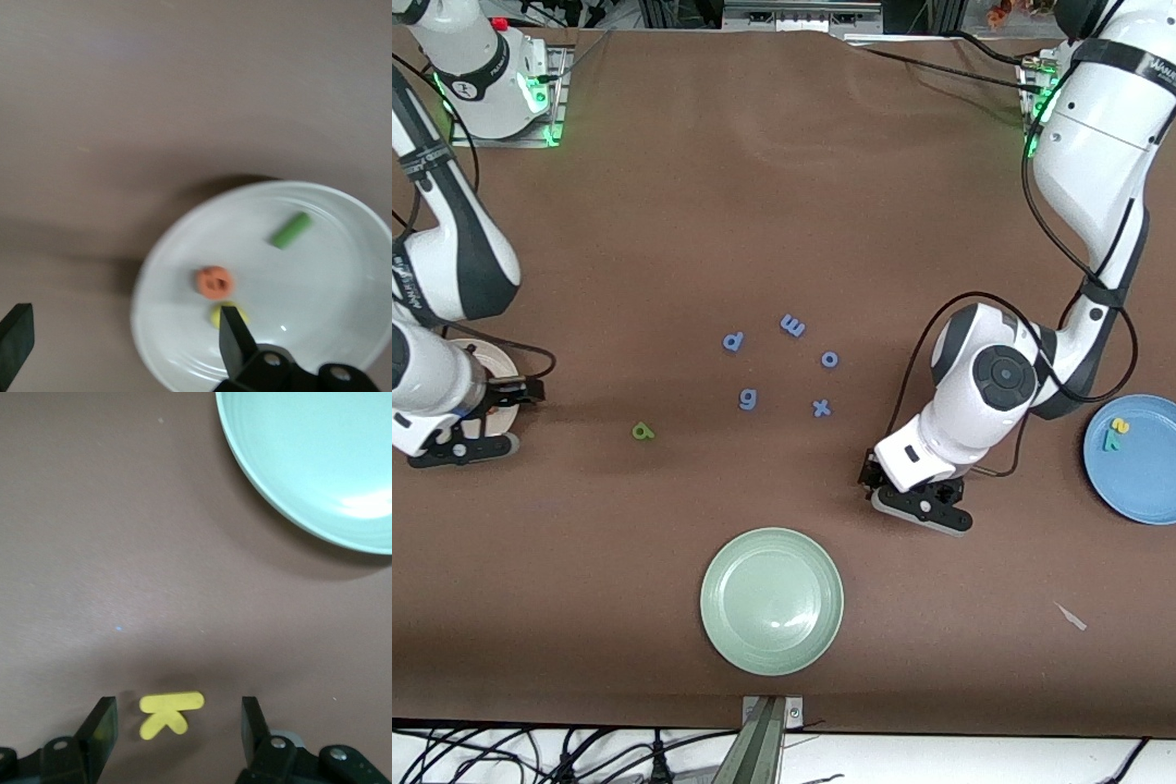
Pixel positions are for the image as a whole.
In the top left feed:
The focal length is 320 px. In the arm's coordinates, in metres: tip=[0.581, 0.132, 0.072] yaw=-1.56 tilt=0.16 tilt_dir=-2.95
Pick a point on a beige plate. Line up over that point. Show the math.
Beige plate: at (345, 245)
Where the gripper would land: (131, 248)
Gap right in the picture ≈ 0.160 m
Gap up in the picture ≈ 0.001 m
Picture right, in the arm's axes = (cos(yaw), sin(yaw)) = (cos(-1.56), sin(-1.56)) = (0.011, -1.000)
Picture up, in the arm's axes = (-sin(yaw), cos(yaw)) = (1.000, 0.011)
Move = gap right × picture right + gap up × picture up = 0.160 × (0.011, -1.000) + 0.001 × (1.000, 0.011) = (0.003, -0.160) m
Target = tip + move = (0.581, 0.132) + (0.003, -0.160) = (0.584, -0.028) m
Length of the move = √(0.003² + (-0.160)²) = 0.160 m
Lined up to begin with (within 0.02 m)? 0.160 ≥ 0.02, so no
